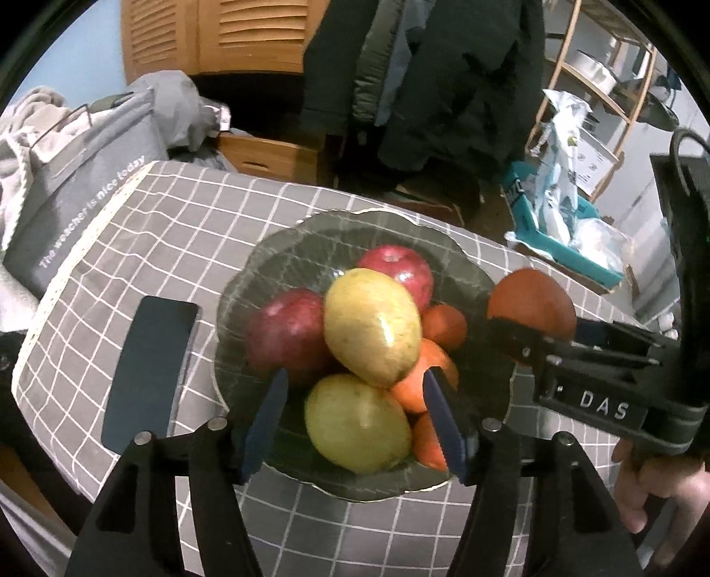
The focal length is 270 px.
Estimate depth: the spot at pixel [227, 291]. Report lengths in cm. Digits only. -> 20
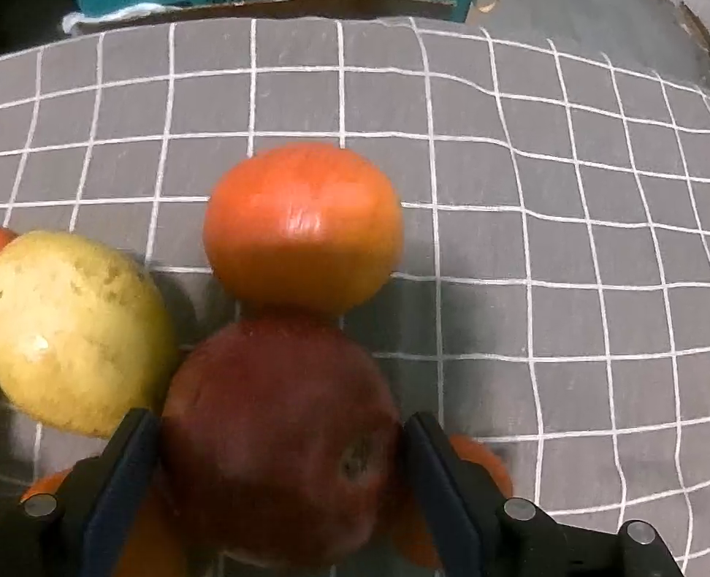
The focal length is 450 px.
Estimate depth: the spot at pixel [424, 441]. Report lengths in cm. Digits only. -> 10
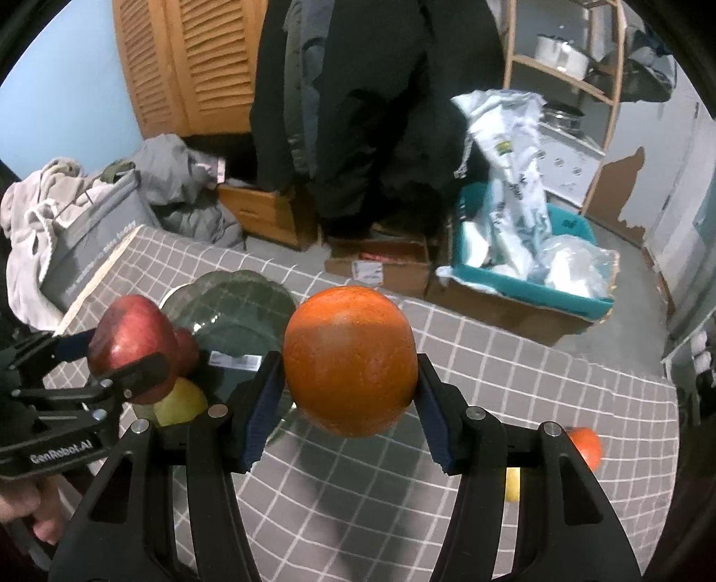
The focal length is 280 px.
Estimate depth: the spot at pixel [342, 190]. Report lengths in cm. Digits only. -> 51
